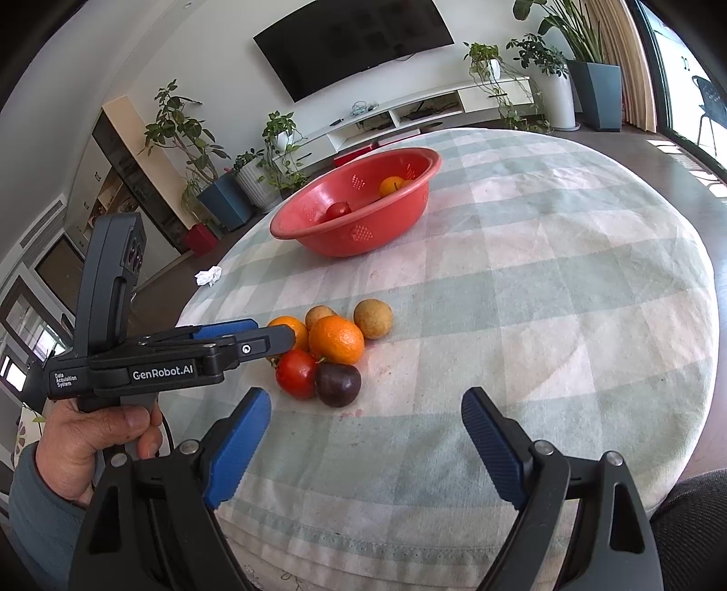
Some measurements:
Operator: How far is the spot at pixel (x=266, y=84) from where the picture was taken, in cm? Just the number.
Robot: 163.2
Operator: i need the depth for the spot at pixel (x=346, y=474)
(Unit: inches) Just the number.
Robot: 5.4
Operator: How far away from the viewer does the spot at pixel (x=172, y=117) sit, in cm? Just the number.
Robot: 171.3
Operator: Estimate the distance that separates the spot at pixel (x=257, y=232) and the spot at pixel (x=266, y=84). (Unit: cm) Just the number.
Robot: 221.4
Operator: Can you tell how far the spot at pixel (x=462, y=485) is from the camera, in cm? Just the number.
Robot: 10.8
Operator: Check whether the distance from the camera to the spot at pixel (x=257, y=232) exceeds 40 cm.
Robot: Yes.
